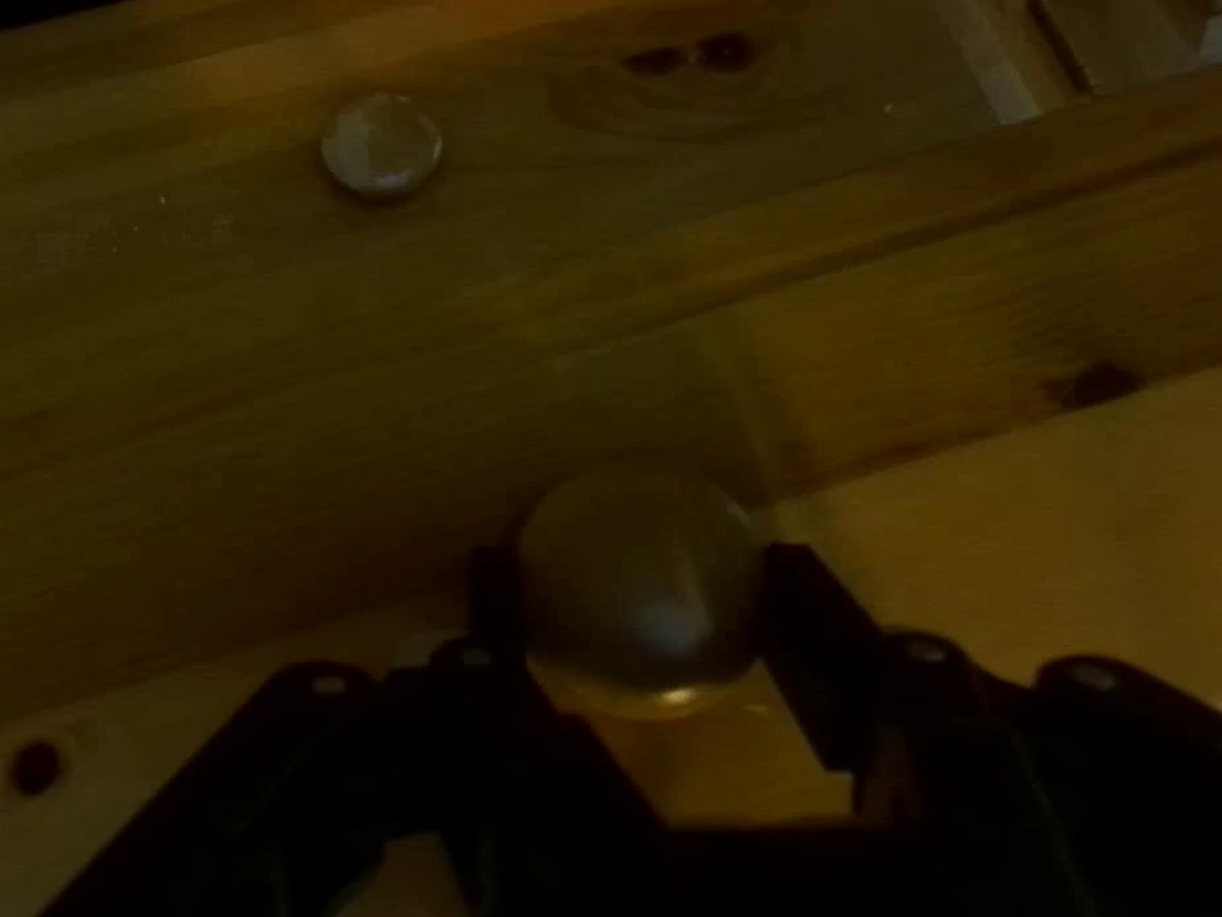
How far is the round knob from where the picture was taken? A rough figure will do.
Estimated at 6 in.
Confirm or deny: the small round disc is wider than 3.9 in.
No.
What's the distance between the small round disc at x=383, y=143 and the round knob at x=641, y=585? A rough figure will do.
Around 10 in.
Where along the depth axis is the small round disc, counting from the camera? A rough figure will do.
Close to 14 in.
